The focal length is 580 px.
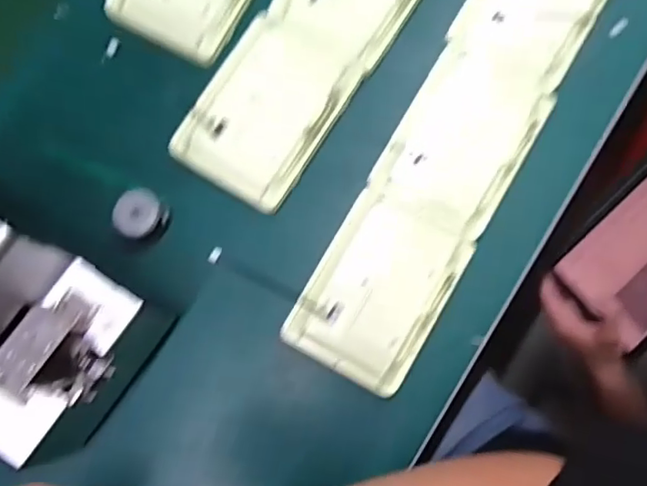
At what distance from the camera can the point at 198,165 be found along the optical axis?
18.38 inches

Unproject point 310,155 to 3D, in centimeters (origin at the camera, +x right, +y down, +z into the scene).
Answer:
(-0.8, -6.7, 46.8)

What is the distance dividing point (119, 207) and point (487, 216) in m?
0.279

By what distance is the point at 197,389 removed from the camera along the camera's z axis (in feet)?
1.449

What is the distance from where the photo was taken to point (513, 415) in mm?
564

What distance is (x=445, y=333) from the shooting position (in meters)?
0.429

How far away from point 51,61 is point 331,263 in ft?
0.874

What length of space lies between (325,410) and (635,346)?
0.471m

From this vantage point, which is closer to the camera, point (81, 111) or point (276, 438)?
point (276, 438)

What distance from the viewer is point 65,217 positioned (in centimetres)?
45.2

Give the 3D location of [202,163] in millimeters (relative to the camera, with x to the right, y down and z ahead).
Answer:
(-92, -60, 467)

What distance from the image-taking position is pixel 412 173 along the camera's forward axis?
45.1 cm

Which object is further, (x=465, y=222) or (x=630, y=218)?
(x=630, y=218)

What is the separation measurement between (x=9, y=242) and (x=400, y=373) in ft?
0.862

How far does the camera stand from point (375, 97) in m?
0.471

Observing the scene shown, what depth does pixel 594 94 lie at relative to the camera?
18.04 inches

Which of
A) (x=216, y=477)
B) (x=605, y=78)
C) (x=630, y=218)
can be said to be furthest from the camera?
(x=630, y=218)

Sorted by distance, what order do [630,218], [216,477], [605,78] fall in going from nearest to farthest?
[216,477] < [605,78] < [630,218]

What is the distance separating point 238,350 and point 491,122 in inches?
10.57

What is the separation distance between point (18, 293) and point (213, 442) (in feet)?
0.551

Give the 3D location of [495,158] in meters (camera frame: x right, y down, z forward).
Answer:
(0.137, -0.066, 0.450)

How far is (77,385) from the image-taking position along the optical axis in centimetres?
37.5
